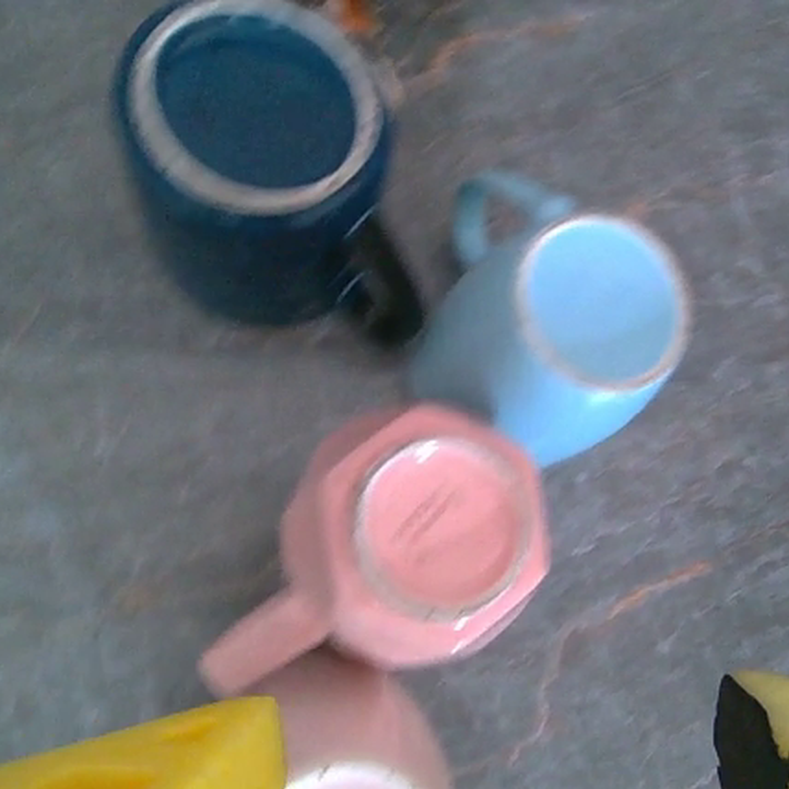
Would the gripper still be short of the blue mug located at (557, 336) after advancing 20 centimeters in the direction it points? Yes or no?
No
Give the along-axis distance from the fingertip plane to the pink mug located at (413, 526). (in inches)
3.4 inches
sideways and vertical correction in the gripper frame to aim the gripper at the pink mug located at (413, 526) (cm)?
Left 2.2 centimeters and down 2.7 centimeters
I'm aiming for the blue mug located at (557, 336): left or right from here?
Right
